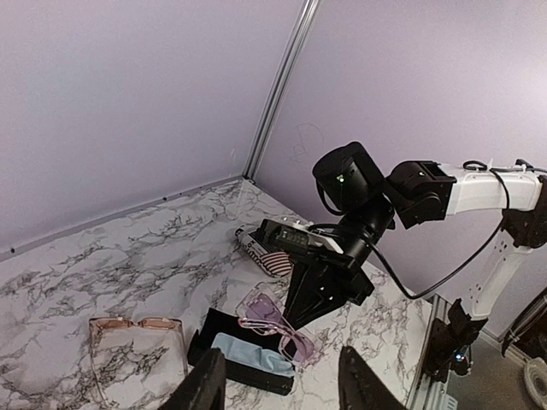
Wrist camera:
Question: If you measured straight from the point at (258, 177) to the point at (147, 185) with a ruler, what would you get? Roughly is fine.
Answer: 0.43 meters

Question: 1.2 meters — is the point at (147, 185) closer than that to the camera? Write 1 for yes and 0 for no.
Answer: 1

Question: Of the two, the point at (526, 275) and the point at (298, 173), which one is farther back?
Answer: The point at (298, 173)

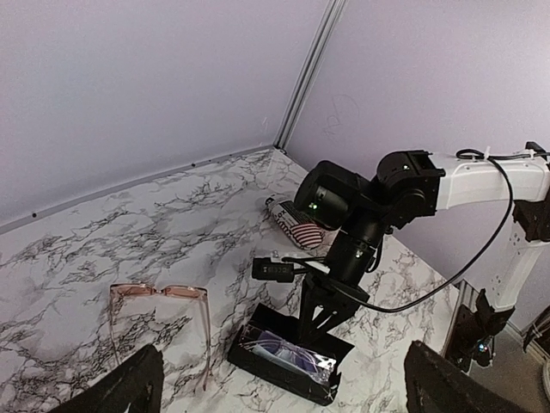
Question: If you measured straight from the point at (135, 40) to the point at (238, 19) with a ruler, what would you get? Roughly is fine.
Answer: 0.24 meters

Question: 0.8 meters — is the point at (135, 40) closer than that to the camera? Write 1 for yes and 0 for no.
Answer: 1

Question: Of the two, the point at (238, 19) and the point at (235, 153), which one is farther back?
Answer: The point at (235, 153)

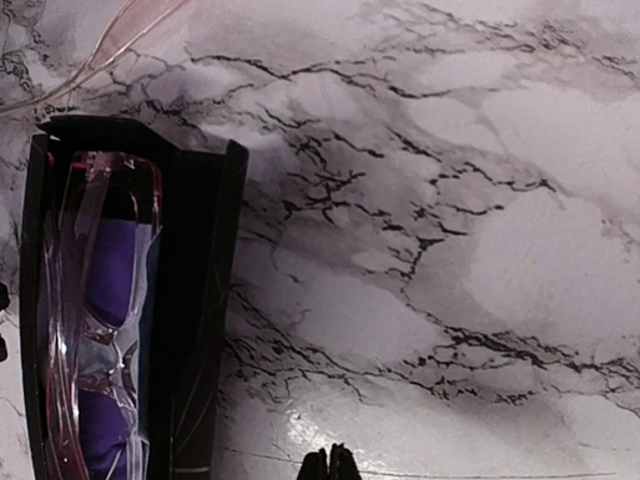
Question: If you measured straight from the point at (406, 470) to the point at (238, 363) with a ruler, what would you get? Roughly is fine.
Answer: 0.07 meters

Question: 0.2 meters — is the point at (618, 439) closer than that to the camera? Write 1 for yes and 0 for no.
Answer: 1

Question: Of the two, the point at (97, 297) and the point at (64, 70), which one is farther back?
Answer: The point at (64, 70)

